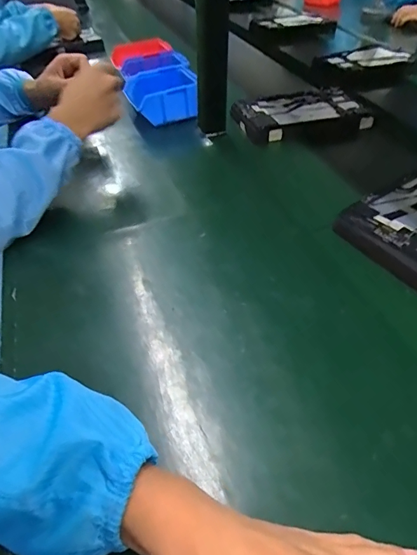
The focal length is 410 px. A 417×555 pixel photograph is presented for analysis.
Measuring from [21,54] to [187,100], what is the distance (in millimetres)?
549

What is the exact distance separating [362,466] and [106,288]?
0.320m

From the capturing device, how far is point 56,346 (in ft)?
1.409

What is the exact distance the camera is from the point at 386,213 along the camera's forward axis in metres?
0.545

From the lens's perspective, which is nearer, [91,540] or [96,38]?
[91,540]

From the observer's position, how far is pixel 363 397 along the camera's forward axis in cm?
37.6

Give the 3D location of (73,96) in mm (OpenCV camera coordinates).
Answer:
(-201, -269, 613)

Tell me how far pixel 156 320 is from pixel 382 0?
1.521m

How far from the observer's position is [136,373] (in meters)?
0.400

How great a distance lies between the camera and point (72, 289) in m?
0.486

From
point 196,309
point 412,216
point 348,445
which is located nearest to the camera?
point 348,445

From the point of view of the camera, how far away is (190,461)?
337 millimetres

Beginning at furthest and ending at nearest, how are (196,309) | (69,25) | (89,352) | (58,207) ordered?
(69,25)
(58,207)
(196,309)
(89,352)

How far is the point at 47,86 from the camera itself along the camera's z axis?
77.4cm

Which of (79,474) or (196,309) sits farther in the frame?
(196,309)

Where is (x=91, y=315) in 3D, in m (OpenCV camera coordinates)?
(-0.130, 0.042, 0.457)

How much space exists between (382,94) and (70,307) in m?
1.390

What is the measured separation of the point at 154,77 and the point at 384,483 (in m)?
0.817

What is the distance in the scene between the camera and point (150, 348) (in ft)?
1.378

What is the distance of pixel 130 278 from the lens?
49.5 centimetres

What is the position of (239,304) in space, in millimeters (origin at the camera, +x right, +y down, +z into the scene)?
(35, 30, 463)

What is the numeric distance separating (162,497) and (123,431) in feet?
0.174

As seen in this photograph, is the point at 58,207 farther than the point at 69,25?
No
